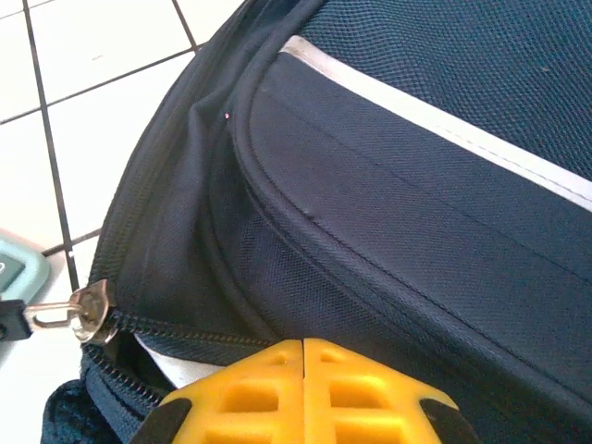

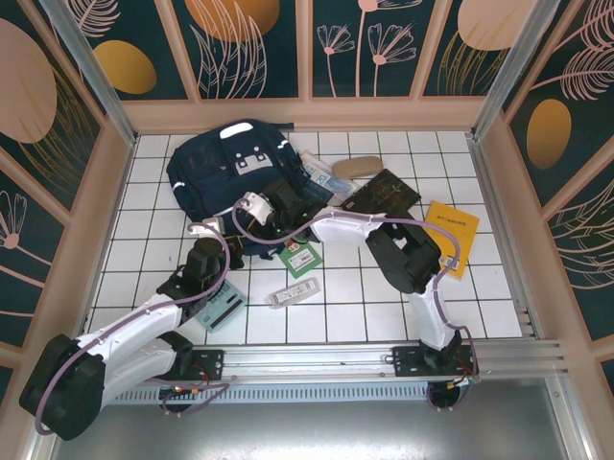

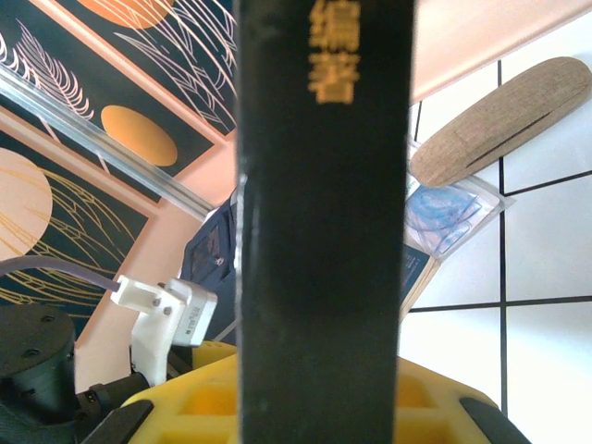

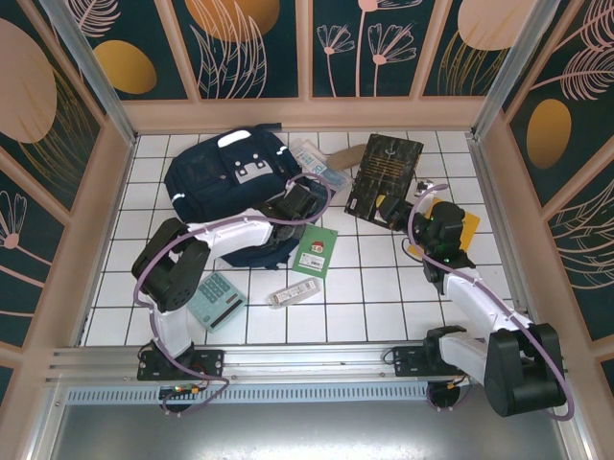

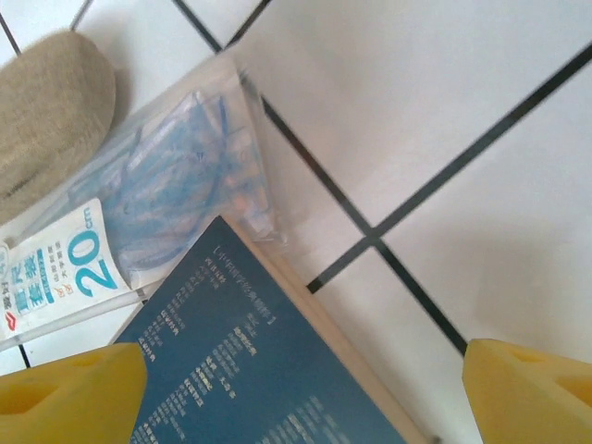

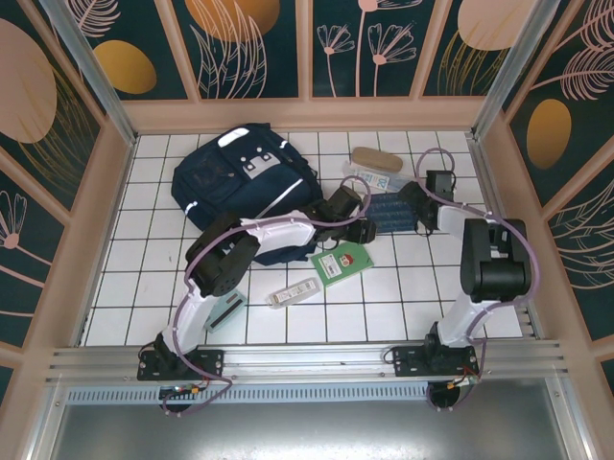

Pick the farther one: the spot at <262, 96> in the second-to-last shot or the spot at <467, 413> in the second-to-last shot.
It would be the spot at <262, 96> in the second-to-last shot.

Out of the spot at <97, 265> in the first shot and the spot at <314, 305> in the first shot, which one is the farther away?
That's the spot at <314, 305> in the first shot.

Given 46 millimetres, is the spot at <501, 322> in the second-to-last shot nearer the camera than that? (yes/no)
No

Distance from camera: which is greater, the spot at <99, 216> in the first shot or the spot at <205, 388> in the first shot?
The spot at <99, 216> in the first shot, I'd say.

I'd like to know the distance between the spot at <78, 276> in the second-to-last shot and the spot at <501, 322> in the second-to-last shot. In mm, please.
Roughly 185 millimetres.

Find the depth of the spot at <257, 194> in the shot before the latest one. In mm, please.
It's roughly 142 millimetres from the lens.

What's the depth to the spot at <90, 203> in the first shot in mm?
Around 192 millimetres.

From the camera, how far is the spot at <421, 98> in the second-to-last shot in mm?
117 millimetres from the camera.

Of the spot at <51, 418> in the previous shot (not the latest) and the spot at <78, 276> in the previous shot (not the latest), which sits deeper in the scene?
Probably the spot at <78, 276> in the previous shot (not the latest).

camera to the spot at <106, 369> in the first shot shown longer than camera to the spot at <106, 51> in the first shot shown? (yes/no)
No

